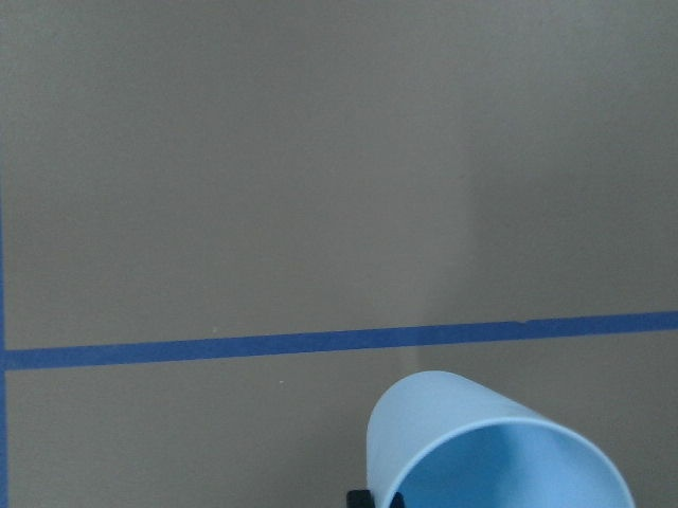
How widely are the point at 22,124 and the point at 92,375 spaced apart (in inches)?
5.18

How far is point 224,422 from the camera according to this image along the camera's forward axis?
0.253m

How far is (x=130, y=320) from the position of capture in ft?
0.820

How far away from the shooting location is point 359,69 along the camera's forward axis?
0.259 metres

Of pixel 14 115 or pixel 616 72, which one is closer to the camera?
pixel 14 115

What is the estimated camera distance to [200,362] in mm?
252

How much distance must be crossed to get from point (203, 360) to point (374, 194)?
0.405 ft

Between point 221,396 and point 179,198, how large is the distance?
0.341ft

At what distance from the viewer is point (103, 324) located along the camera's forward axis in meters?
0.249

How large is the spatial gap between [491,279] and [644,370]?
0.100m

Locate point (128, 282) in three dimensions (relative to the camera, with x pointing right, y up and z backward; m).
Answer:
(-0.107, -0.013, -0.250)

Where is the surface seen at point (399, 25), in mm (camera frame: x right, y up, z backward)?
(32, 122, -261)

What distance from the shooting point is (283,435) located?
255 mm

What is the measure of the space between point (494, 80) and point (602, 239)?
104 mm

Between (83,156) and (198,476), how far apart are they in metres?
0.174

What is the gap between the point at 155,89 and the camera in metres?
0.252

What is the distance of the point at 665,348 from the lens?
26.9cm

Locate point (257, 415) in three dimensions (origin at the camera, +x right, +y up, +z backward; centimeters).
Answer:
(-4.2, -8.2, -25.4)

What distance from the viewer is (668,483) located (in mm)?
269
